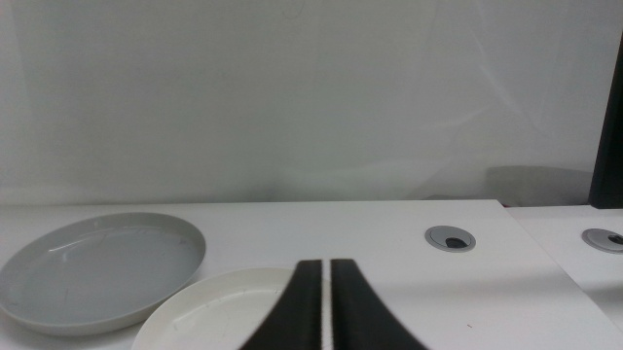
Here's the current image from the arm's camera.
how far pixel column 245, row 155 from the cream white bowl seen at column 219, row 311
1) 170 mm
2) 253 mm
2
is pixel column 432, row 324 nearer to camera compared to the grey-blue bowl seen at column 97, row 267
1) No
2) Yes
2
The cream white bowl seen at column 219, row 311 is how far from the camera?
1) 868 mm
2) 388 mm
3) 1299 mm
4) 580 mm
2
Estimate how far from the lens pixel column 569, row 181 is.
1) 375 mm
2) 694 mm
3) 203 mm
2
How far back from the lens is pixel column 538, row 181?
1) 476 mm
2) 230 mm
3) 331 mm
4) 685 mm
4
